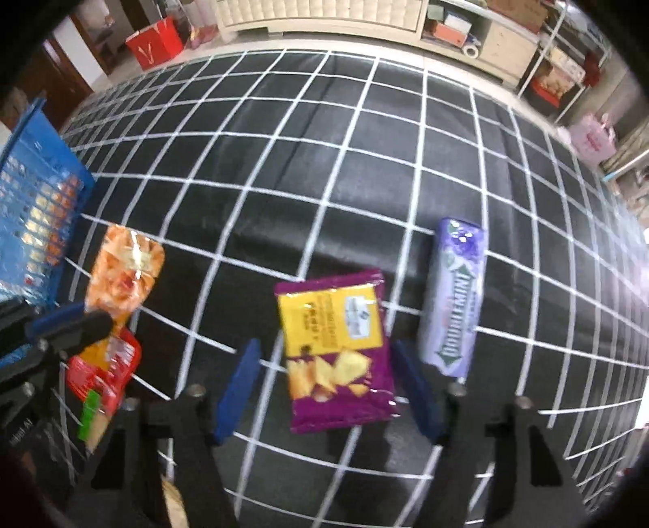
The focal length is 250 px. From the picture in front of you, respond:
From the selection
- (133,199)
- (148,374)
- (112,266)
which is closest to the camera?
(112,266)

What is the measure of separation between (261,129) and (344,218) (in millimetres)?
99

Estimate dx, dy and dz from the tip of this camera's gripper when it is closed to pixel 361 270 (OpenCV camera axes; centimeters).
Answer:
(1.8, -4.0, 0.3)

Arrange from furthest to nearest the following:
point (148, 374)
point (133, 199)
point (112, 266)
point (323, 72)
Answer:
point (323, 72) → point (133, 199) → point (148, 374) → point (112, 266)

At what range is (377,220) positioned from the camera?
138 millimetres

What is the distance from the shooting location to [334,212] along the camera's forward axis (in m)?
0.140

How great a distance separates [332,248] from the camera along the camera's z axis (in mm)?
135

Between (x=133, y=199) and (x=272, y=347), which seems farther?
(x=133, y=199)

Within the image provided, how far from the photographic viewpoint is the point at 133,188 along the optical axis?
0.154 m

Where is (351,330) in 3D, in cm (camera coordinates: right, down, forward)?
(1.2, 2.6, 11.6)

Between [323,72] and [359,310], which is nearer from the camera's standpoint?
[359,310]

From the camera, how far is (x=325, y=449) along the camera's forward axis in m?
0.111

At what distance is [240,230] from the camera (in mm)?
140

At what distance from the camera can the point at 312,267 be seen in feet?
0.437

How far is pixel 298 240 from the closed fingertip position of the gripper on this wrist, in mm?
59

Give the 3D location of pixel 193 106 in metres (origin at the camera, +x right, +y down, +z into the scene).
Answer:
(-0.128, -0.165, 0.174)

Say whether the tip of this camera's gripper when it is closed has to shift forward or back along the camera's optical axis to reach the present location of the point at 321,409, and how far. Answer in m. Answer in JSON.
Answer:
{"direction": "back", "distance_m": 0.021}

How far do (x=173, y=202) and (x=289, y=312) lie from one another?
0.386ft

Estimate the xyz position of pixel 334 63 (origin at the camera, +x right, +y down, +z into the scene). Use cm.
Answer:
(0.8, -21.1, 18.0)

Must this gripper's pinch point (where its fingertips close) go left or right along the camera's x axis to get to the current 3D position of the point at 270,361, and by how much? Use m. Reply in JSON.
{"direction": "left", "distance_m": 0.030}

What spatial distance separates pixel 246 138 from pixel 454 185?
15.2cm

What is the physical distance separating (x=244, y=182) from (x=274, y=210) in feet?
0.106

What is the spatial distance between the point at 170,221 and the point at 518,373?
0.826 feet

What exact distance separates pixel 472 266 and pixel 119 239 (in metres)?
0.186

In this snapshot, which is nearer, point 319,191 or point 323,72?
point 319,191

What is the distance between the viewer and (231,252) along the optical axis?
0.137 metres

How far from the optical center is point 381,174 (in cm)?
14.6
